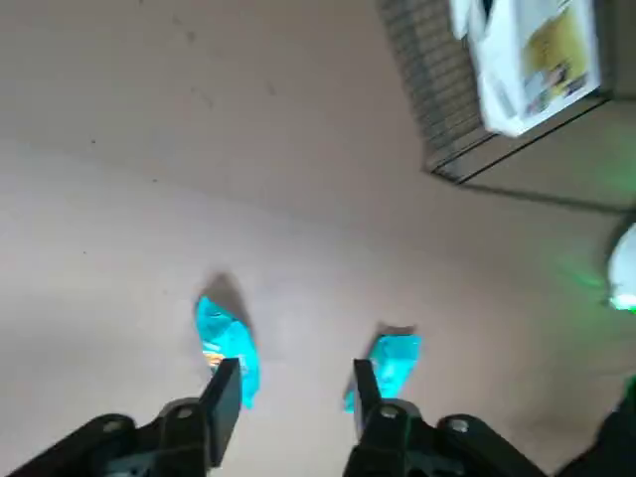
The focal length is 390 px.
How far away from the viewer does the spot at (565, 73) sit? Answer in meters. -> It's 0.339 m away.
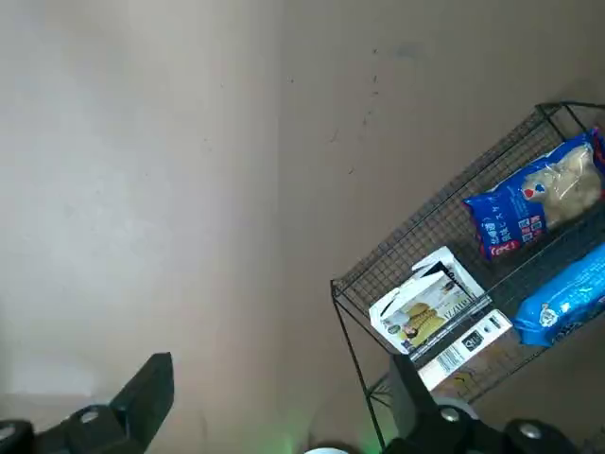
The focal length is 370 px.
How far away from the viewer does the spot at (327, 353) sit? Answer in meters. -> It's 0.622 m away.
